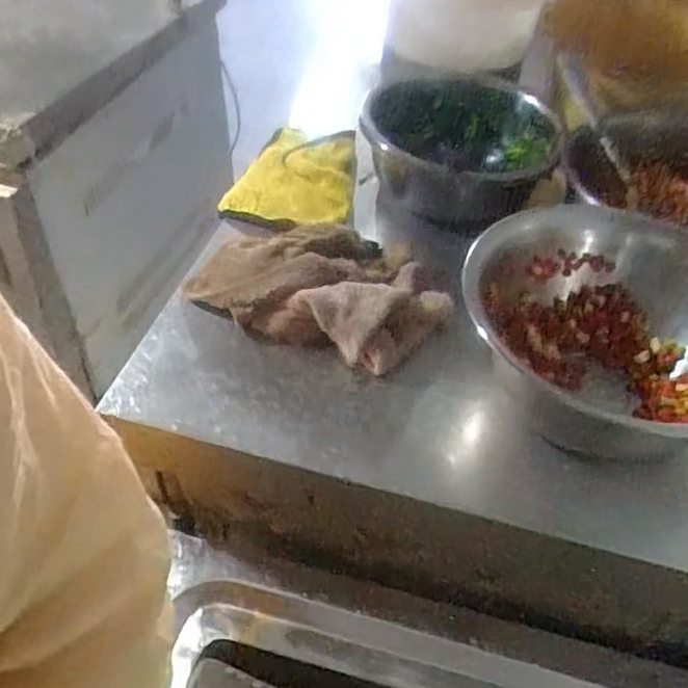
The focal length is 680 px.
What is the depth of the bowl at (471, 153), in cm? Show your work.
Endpoints: (360, 131), (561, 131)
Actual span: about 20.8 cm
Span in the image = 561 - 360 = 201 px
Distance = focal length * actual span / span in the image = 680 * 20.8 / 201 = 70.4 cm
